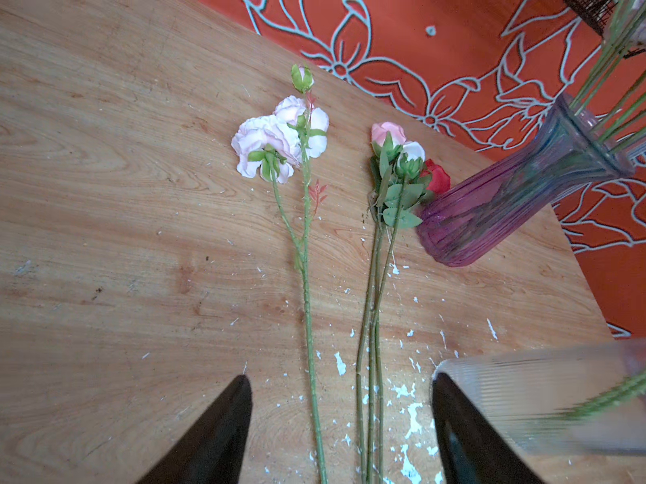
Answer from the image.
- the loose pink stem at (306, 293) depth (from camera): 27.2 cm
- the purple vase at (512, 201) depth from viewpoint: 30.3 cm
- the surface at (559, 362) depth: 21.0 cm
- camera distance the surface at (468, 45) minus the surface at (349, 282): 15.4 cm
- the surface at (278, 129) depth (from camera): 30.3 cm
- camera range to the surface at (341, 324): 29.5 cm
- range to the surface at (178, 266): 25.6 cm
